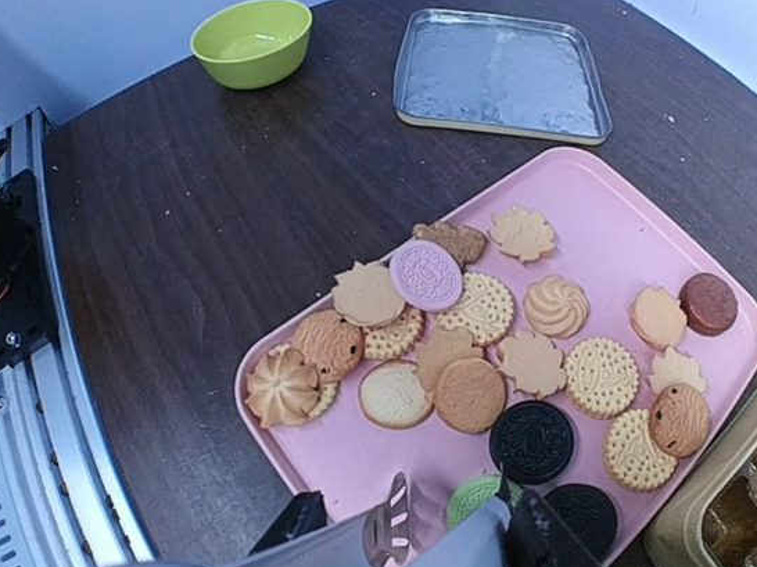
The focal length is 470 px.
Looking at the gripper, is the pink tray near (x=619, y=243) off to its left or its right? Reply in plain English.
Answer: Should be right.
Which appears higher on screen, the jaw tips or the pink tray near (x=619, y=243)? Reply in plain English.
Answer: The pink tray near (x=619, y=243) is higher in the camera image.
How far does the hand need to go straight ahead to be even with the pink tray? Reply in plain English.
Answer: The pink tray is 0.226 m ahead.
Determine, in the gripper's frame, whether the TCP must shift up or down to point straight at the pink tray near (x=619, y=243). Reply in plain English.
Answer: Shift down.
